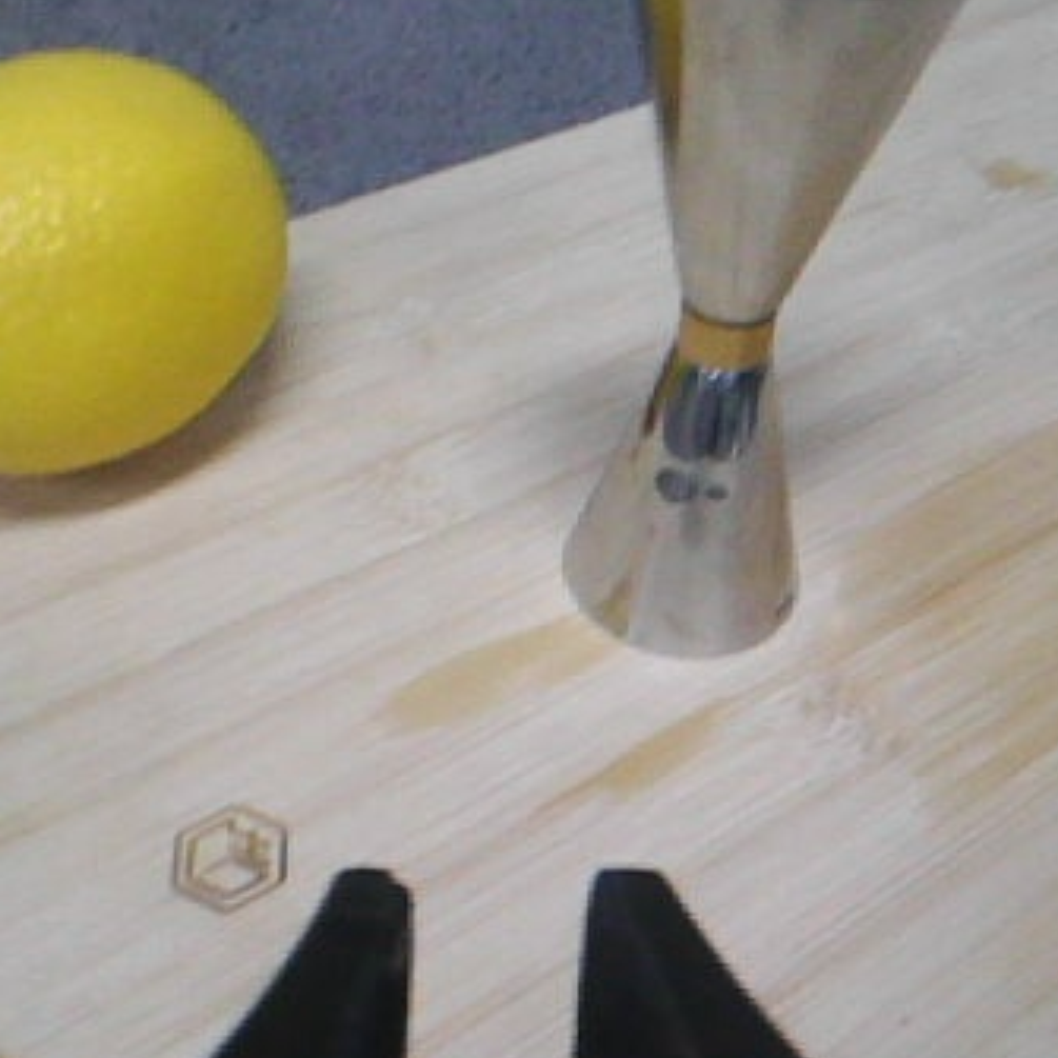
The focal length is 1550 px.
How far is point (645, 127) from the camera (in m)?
0.380
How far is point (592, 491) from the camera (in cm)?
28.6
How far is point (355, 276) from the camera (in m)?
0.328
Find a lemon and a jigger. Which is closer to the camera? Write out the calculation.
Lemon: pixel (42, 266), depth ≈ 23.8 cm
Jigger: pixel (778, 77), depth ≈ 18.6 cm
Compare the depths: 18.6 < 23.8
Closer: jigger
